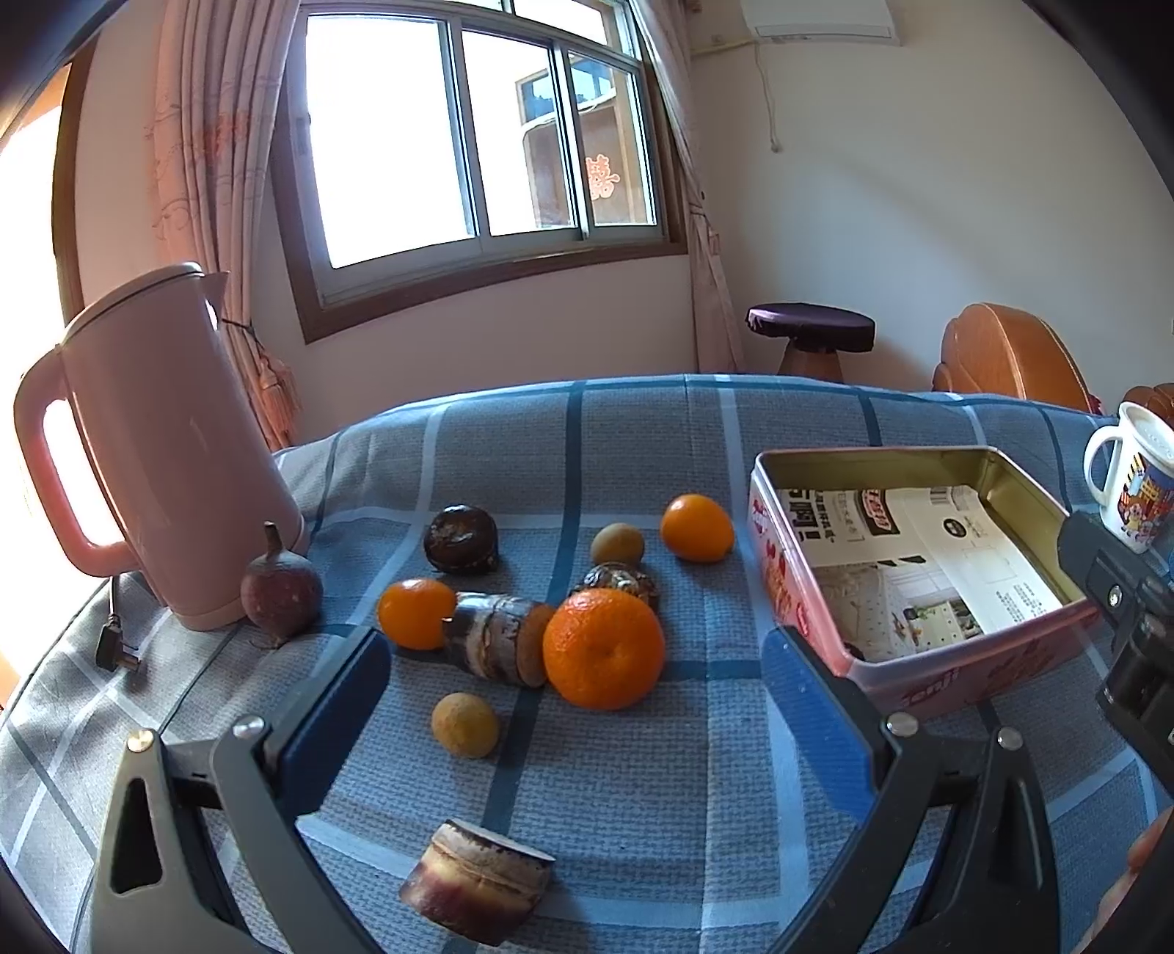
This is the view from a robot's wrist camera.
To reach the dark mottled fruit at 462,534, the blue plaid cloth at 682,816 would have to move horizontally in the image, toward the left.
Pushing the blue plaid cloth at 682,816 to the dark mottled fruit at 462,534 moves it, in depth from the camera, farther
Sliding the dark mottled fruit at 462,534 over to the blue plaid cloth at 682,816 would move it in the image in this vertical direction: down.
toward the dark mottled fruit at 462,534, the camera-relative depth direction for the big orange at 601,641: farther
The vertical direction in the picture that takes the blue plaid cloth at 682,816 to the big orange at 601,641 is up.
